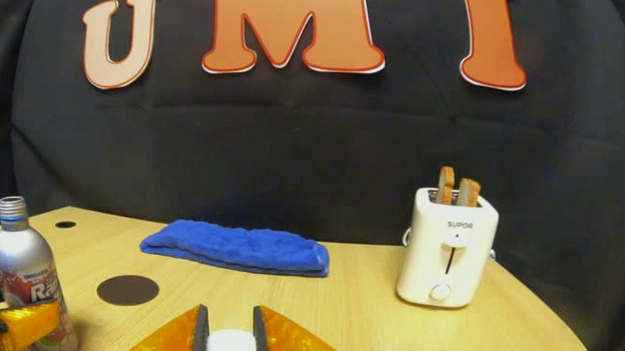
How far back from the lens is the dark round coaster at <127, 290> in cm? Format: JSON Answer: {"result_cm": 36}
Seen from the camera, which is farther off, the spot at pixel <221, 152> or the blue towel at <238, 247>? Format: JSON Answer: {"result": "spot at pixel <221, 152>"}
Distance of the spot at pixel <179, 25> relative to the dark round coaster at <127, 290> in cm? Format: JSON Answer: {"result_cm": 64}
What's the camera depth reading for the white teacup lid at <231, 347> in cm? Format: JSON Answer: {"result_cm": 11}
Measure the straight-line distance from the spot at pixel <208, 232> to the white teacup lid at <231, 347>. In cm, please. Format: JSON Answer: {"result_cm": 50}
